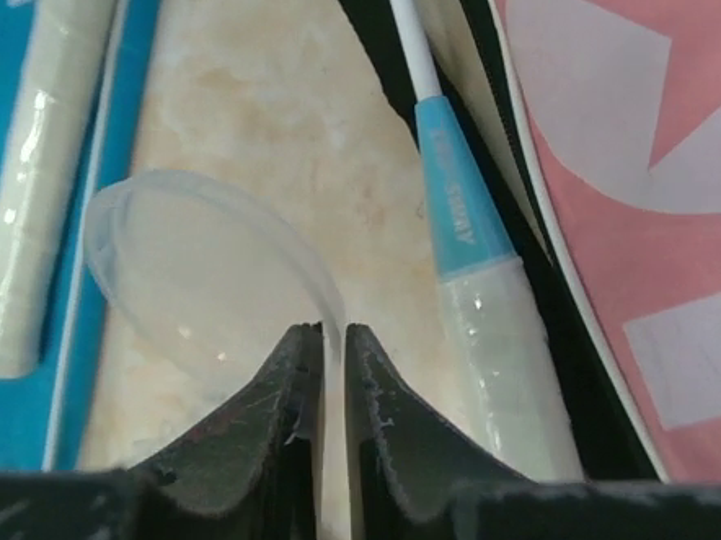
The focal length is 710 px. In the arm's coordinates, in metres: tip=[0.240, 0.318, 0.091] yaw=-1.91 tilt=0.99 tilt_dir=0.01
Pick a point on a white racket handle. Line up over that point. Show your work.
White racket handle: at (5, 315)
Where the gripper would land: (446, 315)
Gap right in the picture ≈ -0.165 m
Gap up in the picture ≈ -0.004 m
Picture right, in the arm's axes = (cos(yaw), sin(yaw)) = (cos(-1.91), sin(-1.91)) = (-0.333, -0.943)
Picture up, in the arm's axes = (-sin(yaw), cos(yaw)) = (0.943, -0.333)
Move = gap right × picture right + gap up × picture up = -0.165 × (-0.333, -0.943) + (-0.004) × (0.943, -0.333) = (0.051, 0.157) m
Goal = tip + move = (0.240, 0.318) + (0.051, 0.157) = (0.291, 0.475) m
Distance to move = √(0.051² + 0.157²) = 0.165 m
Lined up before the move (within 0.02 m)? 0.165 ≥ 0.02, so no
